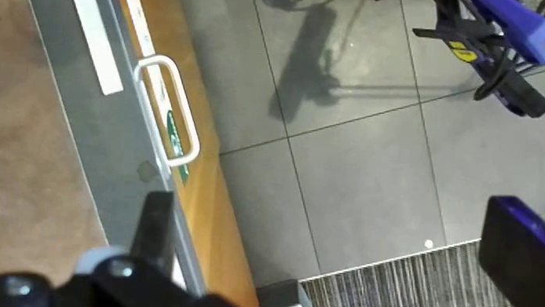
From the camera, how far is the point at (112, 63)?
Approximately 1.3 feet.

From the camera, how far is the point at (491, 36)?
Approximately 1.7 feet.

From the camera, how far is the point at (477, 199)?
Approximately 4.5 feet.

